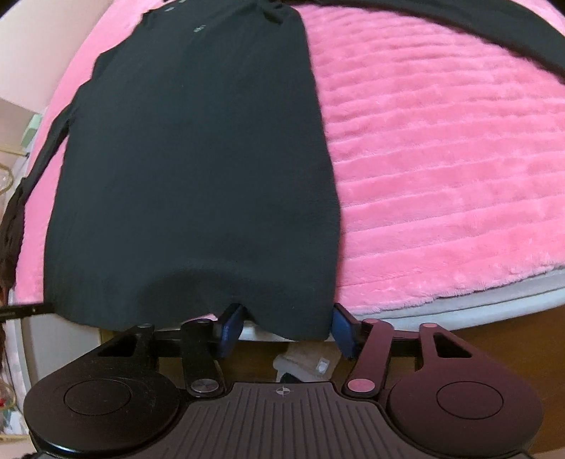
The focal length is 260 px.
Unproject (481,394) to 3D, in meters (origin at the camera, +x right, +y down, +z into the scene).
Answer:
(0.049, 0.039, 0.041)

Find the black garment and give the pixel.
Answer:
(191, 169)

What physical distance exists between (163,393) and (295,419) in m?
0.031

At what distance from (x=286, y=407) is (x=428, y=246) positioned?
13.2 cm

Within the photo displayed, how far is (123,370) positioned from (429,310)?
14.6 centimetres

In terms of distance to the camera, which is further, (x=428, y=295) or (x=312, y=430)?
(x=428, y=295)

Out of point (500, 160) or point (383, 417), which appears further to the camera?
point (500, 160)

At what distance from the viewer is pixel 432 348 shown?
0.229 ft

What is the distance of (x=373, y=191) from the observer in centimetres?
16.2

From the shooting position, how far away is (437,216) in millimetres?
144

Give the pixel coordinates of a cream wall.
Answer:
[34,45]

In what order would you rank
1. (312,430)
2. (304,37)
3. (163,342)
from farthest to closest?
(304,37) → (163,342) → (312,430)

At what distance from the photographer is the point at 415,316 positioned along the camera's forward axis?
0.126 metres

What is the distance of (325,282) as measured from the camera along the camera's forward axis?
0.449 feet

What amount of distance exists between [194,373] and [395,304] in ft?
0.356

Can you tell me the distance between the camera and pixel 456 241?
136mm

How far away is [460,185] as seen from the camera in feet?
0.465

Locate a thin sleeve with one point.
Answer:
[45,148]

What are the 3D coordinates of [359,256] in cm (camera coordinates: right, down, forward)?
(4.7, 1.6, 15.7)

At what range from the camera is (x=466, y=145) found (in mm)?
145

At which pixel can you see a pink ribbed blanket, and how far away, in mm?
[443,169], 148 mm
